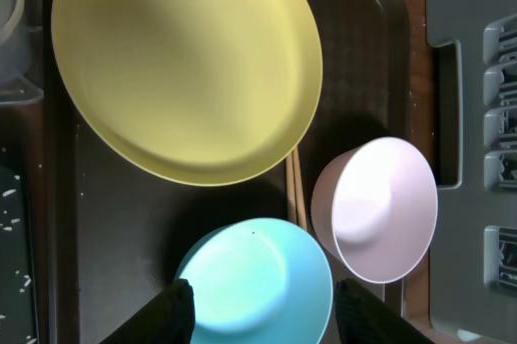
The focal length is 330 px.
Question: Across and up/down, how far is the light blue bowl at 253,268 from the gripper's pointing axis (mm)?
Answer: left by 6 millimetres; down by 107 millimetres

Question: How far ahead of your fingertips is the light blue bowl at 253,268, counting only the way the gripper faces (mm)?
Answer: 133 millimetres

